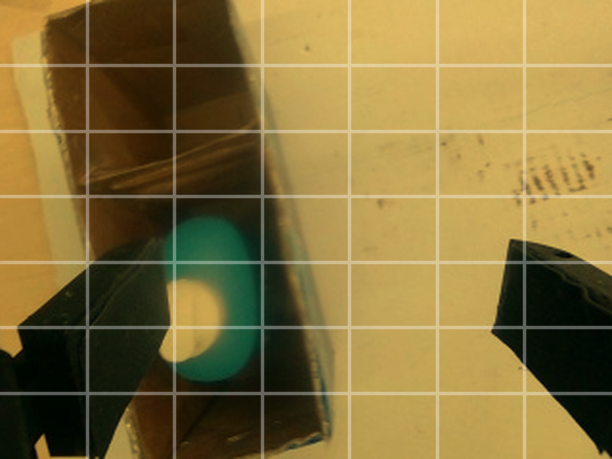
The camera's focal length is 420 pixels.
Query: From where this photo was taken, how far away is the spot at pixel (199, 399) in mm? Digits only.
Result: 282
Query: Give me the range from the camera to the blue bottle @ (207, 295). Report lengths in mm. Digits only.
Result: 176
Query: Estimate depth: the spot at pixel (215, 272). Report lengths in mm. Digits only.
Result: 193
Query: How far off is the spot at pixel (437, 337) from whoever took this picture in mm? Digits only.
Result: 361
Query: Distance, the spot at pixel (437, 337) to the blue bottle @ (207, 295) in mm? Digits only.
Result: 250
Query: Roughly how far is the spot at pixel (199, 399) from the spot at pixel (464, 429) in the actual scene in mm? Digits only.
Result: 227
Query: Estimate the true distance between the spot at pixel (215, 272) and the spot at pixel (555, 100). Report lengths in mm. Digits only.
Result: 340
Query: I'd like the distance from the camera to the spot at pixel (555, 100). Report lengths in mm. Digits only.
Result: 368
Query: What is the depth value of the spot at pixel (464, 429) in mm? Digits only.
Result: 356
